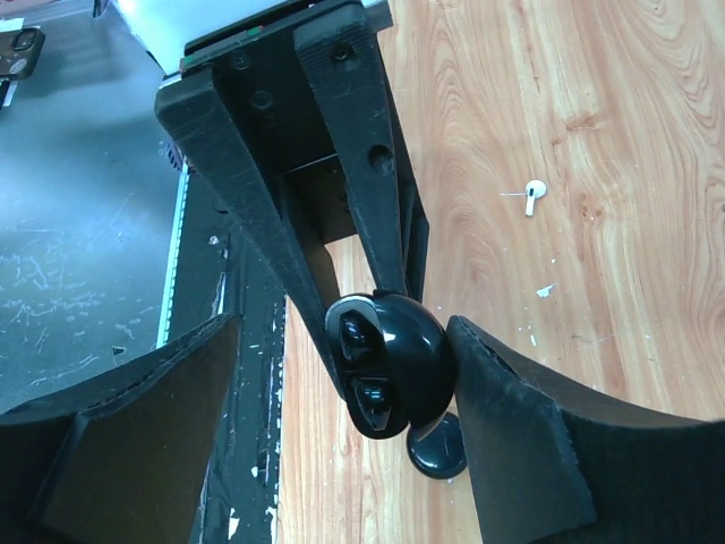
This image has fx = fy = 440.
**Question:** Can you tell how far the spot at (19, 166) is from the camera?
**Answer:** 544 millimeters

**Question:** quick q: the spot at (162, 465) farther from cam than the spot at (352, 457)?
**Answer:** no

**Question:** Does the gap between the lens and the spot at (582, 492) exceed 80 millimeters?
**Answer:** no

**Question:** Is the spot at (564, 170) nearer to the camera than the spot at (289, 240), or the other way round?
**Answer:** the spot at (289, 240)

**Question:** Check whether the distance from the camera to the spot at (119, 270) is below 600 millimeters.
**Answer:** yes

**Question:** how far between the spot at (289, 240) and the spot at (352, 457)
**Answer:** 256 millimeters

